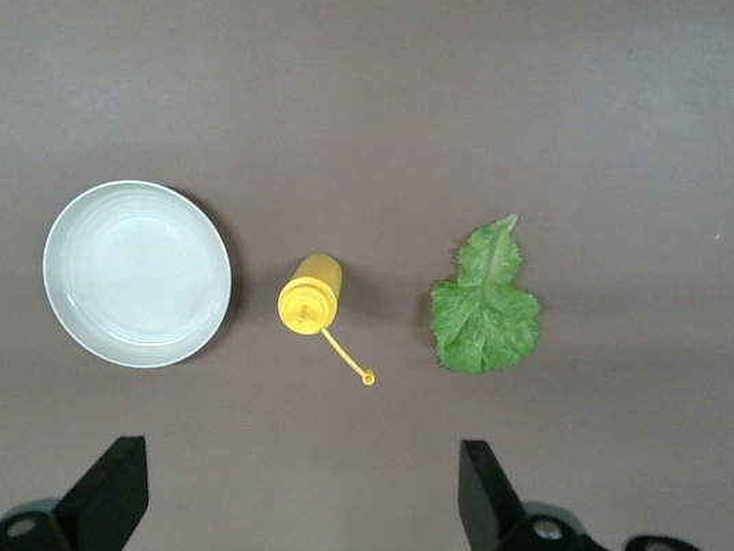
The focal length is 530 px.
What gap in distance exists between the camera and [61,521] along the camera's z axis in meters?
0.11

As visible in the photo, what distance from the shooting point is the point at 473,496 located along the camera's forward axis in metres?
0.13

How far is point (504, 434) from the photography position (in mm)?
601

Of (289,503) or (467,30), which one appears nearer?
(467,30)

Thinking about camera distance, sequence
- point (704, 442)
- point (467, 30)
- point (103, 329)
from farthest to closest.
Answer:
1. point (704, 442)
2. point (103, 329)
3. point (467, 30)

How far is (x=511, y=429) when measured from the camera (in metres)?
0.60

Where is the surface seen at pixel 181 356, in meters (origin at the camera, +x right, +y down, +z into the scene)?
(-0.197, 0.085, 0.557)

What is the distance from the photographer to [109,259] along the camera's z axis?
1.818ft

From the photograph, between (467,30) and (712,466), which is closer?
(467,30)

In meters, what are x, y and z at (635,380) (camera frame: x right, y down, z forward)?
(0.289, 0.113, 0.589)

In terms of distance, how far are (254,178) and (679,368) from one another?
0.50 metres

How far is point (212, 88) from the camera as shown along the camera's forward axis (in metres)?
0.53

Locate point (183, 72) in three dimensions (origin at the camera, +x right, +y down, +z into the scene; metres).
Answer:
(-0.185, -0.205, 0.522)

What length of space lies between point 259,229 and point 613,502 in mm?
498

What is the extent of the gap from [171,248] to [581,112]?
1.448 feet

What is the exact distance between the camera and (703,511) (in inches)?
24.39

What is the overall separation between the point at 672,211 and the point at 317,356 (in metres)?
0.40

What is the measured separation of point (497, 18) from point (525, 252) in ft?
0.77

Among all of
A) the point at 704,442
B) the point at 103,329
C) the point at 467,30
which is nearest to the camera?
the point at 467,30

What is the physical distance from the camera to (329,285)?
17.90 inches

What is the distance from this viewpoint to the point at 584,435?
23.67 inches

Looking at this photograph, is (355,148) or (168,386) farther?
(168,386)

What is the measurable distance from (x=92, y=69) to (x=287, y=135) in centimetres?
20.9
